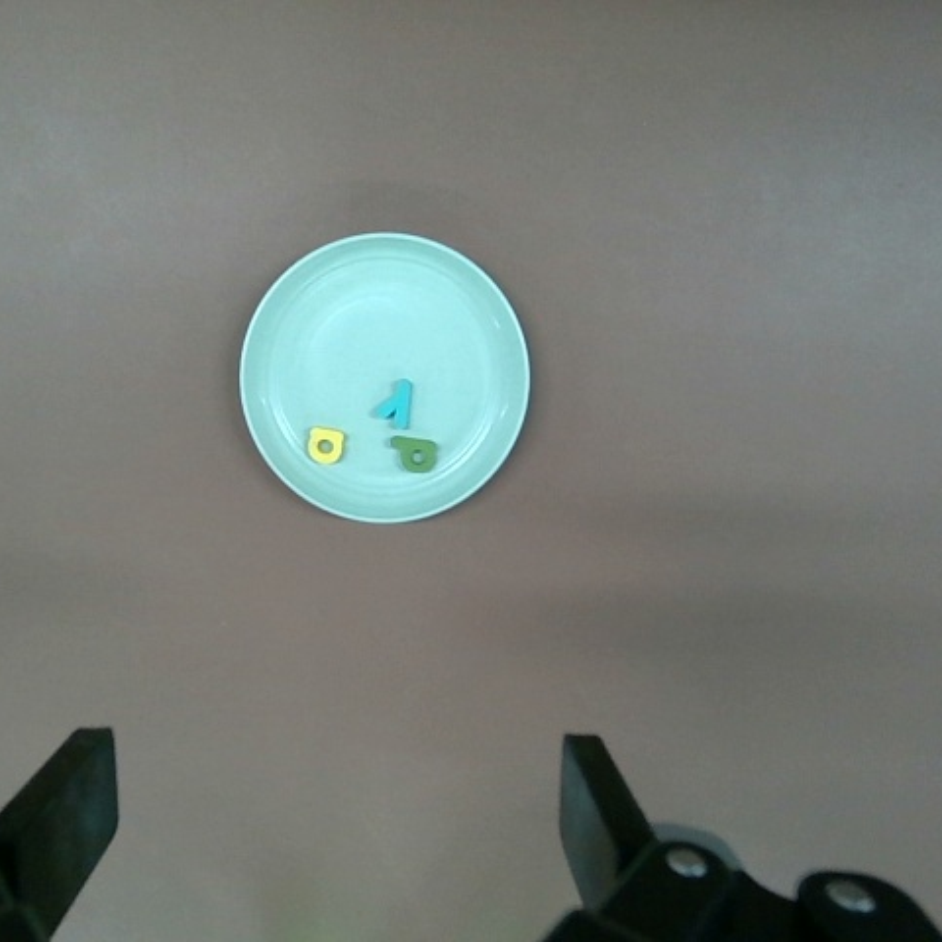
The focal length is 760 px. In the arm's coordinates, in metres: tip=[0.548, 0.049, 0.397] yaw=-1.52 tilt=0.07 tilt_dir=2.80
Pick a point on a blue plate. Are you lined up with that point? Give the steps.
Blue plate: at (383, 381)
Going straight down, the gripper lands at: (389, 459)
Gap right in the picture ≈ -0.003 m
Gap up in the picture ≈ 0.057 m
Picture right, in the arm's axes = (cos(yaw), sin(yaw)) = (cos(-1.52), sin(-1.52)) = (0.051, -0.999)
Picture up, in the arm's axes = (-sin(yaw), cos(yaw)) = (0.999, 0.051)
Move = gap right · picture right + gap up · picture up = -0.003 · (0.051, -0.999) + 0.057 · (0.999, 0.051) = (0.057, 0.006) m
New position = tip + move = (0.548, 0.049) + (0.057, 0.006) = (0.605, 0.055) m
Length of the move = √(0.057² + 0.006²) = 0.057 m
Lined up (within 0.02 m)? 0.057 ≥ 0.02, so no
